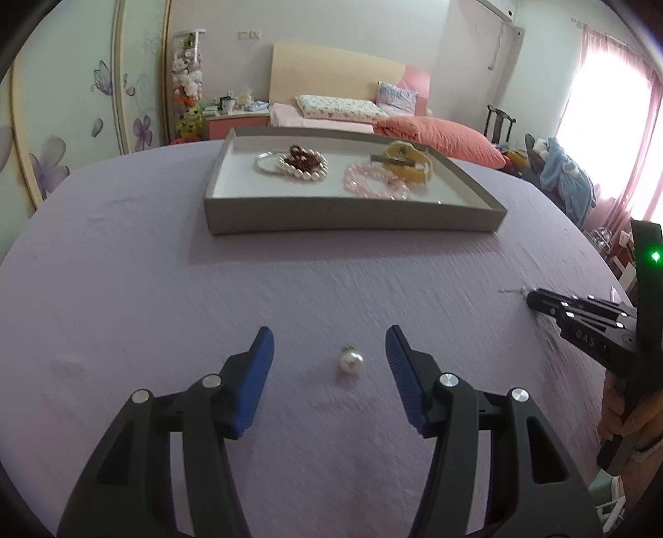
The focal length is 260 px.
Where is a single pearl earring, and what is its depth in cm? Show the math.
Position in the image: (351, 361)
Edge pixels: (347, 374), (355, 348)
Apparent size = sqrt((355 - 347)^2 + (374 - 348)^2) = 27 px
Physical size: about 1.5 cm
Distance from the camera = focal length * physical size / apparent size = 260 * 1.5 / 27 = 14.4 cm
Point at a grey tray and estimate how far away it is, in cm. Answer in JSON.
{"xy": [352, 215], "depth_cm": 20.8}
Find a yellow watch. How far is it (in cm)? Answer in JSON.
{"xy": [408, 164], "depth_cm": 30.8}
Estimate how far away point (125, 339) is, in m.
0.117
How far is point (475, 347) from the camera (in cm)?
15.5
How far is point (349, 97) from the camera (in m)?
1.827
